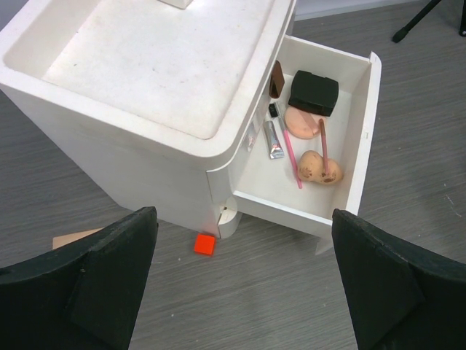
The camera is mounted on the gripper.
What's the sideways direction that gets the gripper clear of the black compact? Left.
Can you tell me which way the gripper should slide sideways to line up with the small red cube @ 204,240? Left.
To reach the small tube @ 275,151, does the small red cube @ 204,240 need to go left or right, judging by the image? Right.
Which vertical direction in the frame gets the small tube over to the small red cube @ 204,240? Down.
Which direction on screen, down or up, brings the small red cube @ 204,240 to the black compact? Up.
